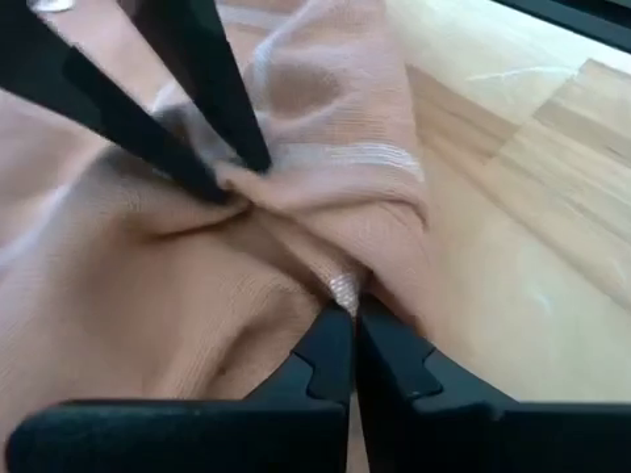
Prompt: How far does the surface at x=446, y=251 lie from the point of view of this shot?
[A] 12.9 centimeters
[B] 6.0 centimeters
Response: A

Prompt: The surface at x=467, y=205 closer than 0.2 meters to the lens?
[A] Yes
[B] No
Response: A

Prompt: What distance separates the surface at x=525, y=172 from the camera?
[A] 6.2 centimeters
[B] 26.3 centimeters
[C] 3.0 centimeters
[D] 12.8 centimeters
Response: D

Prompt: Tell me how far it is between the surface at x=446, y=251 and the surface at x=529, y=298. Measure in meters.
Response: 0.026 meters

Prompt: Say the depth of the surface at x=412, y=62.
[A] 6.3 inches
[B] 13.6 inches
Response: A

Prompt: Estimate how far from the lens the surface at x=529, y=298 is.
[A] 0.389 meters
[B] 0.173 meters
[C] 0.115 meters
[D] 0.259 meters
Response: C

